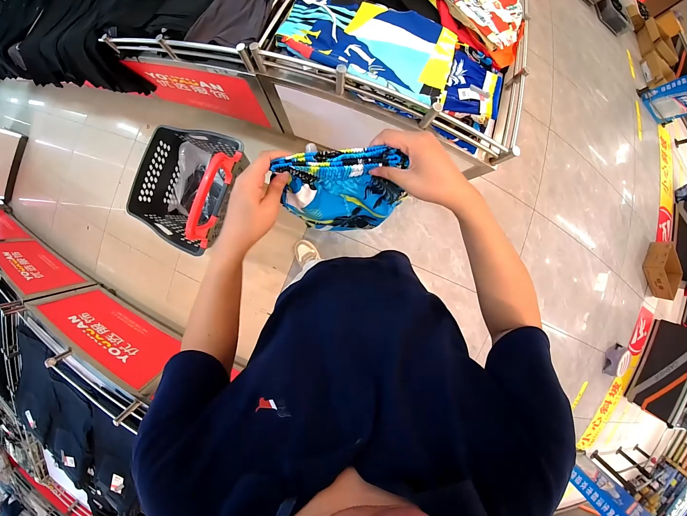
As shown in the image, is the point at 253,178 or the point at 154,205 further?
the point at 154,205

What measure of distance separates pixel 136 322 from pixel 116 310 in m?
0.140

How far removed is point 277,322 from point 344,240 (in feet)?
3.411

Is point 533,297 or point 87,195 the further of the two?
point 87,195

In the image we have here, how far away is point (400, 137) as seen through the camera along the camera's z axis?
1.045 feet

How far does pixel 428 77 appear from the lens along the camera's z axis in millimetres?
663

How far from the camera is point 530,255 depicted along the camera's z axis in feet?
4.948

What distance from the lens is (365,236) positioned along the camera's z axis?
1.423m

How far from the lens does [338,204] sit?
1.469 feet

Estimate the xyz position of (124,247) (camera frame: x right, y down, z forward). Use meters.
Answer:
(-1.256, -0.049, 1.372)

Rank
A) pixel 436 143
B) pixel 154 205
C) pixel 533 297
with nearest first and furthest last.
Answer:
pixel 436 143
pixel 533 297
pixel 154 205

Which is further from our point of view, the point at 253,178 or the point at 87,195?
the point at 87,195

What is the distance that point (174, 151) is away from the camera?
105.9 cm

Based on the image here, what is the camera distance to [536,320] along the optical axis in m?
0.356

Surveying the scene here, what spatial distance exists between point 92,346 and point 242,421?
43.35 inches

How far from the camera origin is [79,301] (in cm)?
102.4

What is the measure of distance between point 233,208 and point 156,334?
1.273 metres

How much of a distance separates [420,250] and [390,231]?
0.182m

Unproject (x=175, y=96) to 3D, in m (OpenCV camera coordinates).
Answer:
(-0.751, -0.739, 1.042)

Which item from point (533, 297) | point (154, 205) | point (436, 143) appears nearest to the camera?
point (436, 143)

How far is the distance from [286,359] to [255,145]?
59.20 inches

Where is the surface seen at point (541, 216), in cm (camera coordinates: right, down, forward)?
(120.4, -23.6, 148.6)

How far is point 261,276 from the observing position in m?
1.427
